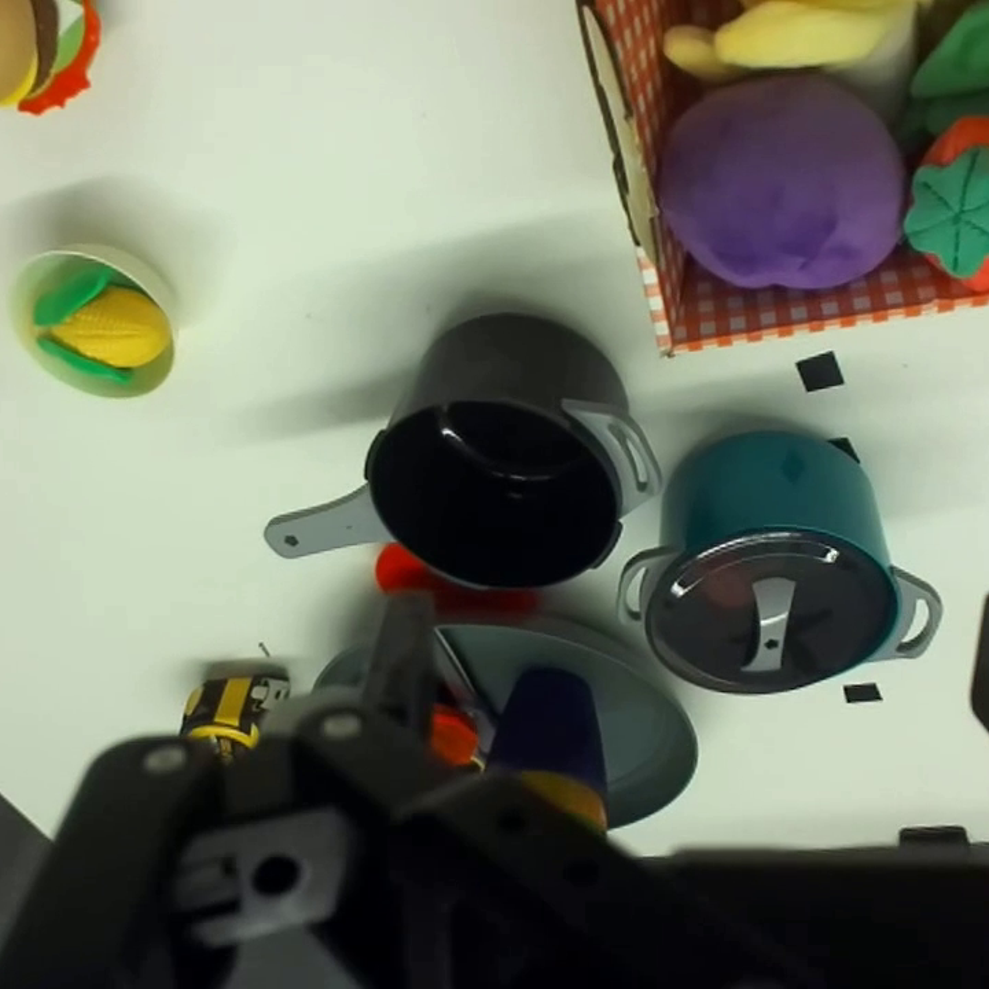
For the blue pot near <778, 602>, the width is 127 mm.
The blue pot near <778, 602> lies at roughly 457 mm from the camera.
Seen from the camera, the black pot near <508, 458> lies at a depth of 523 mm.
